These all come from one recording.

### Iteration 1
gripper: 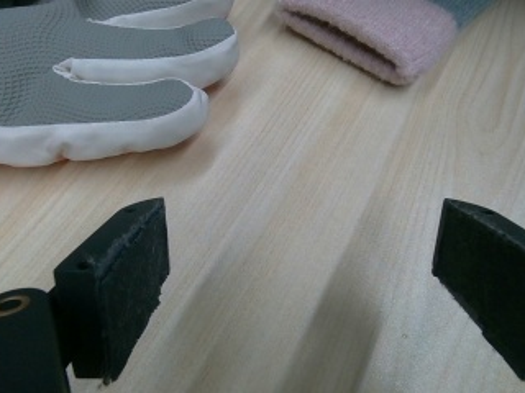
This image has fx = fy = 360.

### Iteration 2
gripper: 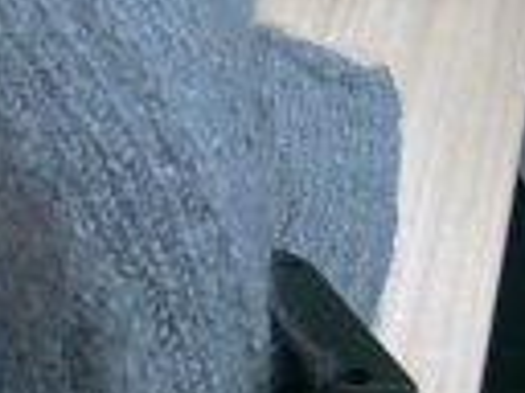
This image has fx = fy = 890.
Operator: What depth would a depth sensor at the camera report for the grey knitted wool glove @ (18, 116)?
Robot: Around 79 mm
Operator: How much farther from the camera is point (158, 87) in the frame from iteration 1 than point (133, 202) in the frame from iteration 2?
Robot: 50 mm
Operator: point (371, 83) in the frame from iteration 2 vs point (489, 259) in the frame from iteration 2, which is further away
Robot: Point (489, 259) in the frame from iteration 2
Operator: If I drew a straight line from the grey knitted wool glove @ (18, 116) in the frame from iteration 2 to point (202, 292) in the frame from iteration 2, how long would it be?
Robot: Around 23 mm
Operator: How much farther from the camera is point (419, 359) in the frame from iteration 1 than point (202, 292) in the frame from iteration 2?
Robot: 31 mm
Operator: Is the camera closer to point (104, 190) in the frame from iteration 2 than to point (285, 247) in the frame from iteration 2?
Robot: Yes
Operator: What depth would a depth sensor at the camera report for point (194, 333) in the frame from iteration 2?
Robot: Around 82 mm
